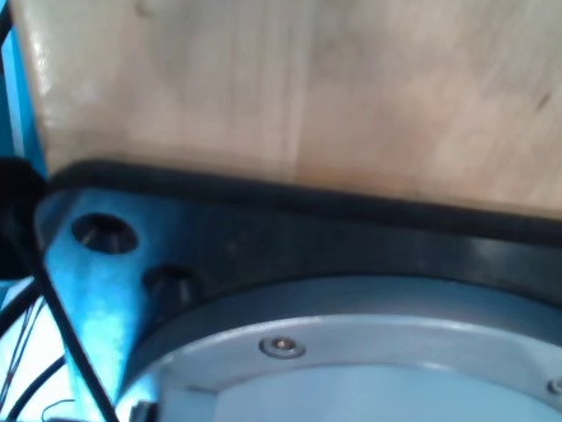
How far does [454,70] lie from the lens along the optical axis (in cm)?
11.3

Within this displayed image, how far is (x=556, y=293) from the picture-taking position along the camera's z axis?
0.139 meters

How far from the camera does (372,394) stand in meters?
0.136

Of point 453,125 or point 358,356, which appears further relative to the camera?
point 358,356

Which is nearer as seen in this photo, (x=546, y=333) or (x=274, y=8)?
(x=274, y=8)

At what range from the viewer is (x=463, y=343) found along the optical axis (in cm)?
13.7

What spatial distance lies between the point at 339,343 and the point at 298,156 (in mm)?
36

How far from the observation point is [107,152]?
0.434 feet

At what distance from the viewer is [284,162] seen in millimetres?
130

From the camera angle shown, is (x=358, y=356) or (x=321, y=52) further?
(x=358, y=356)

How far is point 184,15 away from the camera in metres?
0.110

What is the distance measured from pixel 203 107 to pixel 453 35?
40mm

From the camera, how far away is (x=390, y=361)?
0.461ft

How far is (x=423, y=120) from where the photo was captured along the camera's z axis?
12.0cm

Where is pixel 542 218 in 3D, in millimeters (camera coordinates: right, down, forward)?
(45, 1, 135)

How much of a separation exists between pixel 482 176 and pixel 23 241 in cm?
8.4

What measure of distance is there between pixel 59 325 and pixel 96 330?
23mm

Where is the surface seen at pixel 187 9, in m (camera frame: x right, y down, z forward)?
(-0.013, -0.028, 0.109)

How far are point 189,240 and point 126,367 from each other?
3.5 centimetres

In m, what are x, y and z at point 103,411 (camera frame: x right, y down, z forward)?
(-0.033, 0.037, 0.146)
